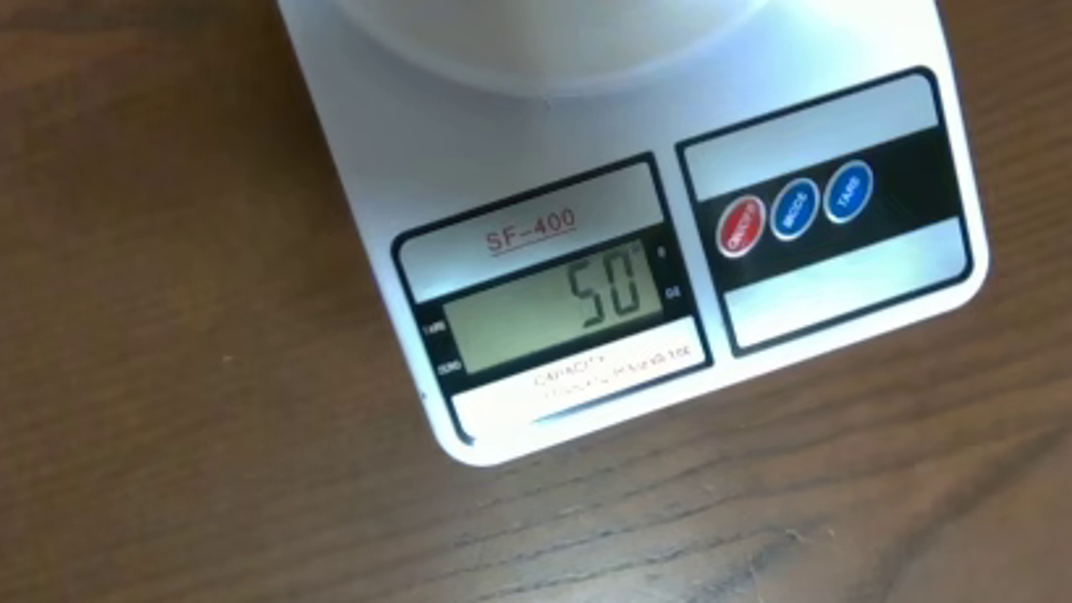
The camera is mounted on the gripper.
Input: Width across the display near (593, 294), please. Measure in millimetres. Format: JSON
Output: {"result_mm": 18}
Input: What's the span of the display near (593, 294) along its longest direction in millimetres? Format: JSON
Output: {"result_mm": 51}
